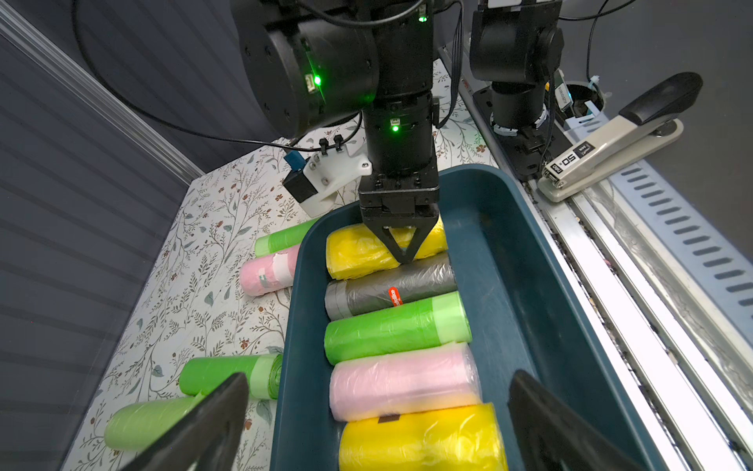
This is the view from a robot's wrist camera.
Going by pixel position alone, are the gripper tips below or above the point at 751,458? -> above
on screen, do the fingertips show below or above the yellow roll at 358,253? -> below
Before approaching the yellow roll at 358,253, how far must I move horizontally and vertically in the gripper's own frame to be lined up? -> 19 mm left, 61 mm down
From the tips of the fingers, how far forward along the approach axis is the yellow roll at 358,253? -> 188 mm
